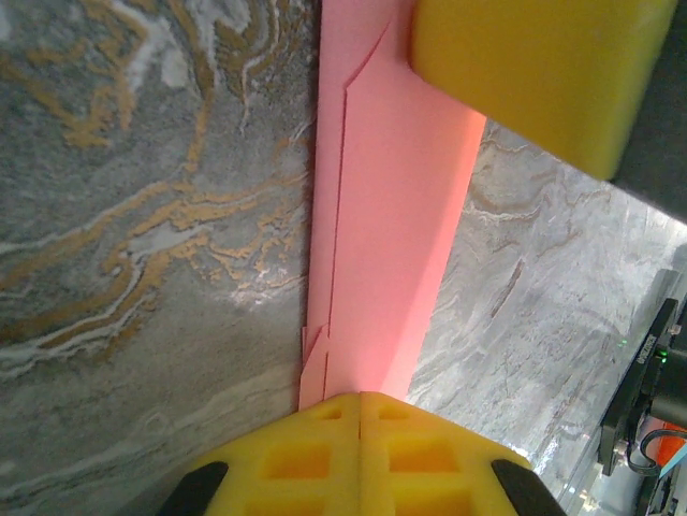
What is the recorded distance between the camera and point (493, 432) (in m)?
0.161

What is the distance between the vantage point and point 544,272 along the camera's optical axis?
0.163 m

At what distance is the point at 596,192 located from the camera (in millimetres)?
188

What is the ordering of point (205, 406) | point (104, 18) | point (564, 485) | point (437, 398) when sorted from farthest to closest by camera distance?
point (564, 485) → point (437, 398) → point (205, 406) → point (104, 18)

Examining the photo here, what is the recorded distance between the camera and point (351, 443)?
2.71 inches

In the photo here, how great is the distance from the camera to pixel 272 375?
0.076 meters

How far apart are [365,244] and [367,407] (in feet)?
0.104

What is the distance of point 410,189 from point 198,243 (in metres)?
0.043

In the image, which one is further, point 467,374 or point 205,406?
point 467,374

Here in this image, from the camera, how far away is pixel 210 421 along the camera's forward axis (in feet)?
0.225

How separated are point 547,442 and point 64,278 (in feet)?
0.789

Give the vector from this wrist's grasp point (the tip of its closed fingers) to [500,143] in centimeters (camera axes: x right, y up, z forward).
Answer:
(4.1, 6.7, 2.4)

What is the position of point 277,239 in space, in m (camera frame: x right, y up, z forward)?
(-0.012, 0.003, 0.070)

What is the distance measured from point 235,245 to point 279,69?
28 mm

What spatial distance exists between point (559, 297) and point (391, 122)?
14.1 cm

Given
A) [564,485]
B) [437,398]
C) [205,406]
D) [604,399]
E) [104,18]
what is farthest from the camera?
[604,399]

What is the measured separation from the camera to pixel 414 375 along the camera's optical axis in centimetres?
11.1

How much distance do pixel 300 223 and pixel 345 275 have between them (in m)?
0.014

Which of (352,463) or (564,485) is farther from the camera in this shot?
(564,485)

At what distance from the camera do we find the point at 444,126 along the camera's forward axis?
0.281 feet

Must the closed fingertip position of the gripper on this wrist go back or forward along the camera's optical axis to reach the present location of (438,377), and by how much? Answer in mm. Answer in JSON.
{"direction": "forward", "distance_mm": 27}

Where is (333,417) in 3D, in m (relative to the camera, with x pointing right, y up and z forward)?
(-0.003, -0.030, 0.080)

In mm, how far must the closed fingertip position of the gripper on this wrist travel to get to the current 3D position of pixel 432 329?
33

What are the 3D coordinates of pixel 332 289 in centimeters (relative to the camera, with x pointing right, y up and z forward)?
(-0.3, -0.6, 7.8)

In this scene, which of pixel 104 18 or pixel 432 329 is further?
pixel 432 329

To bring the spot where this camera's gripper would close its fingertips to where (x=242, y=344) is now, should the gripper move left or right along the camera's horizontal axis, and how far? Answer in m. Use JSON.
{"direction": "left", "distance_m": 0.019}

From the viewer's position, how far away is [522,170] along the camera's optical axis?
12.9 cm
